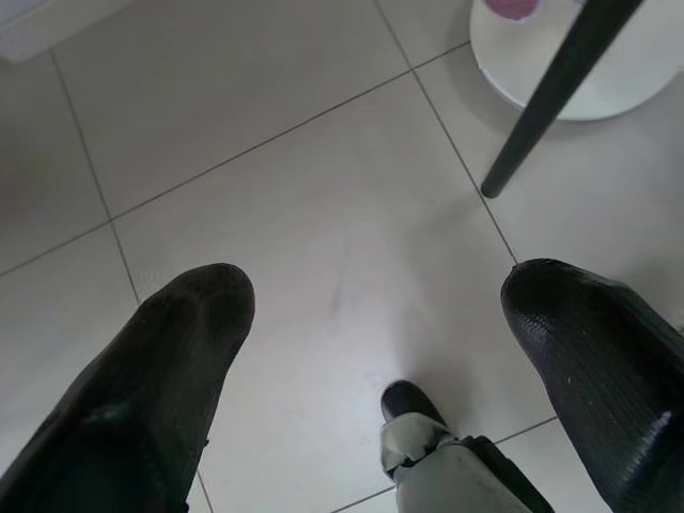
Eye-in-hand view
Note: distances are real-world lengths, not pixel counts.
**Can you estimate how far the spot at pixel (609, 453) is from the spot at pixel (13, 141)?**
108.2 centimeters

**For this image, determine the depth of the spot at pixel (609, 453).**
6.7 centimeters

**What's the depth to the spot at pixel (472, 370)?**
63.8 centimeters

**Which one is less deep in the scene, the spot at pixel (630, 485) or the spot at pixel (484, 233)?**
the spot at pixel (630, 485)

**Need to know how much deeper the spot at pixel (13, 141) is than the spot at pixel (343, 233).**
15.5 centimeters

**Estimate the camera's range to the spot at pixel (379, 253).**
67.8 centimeters

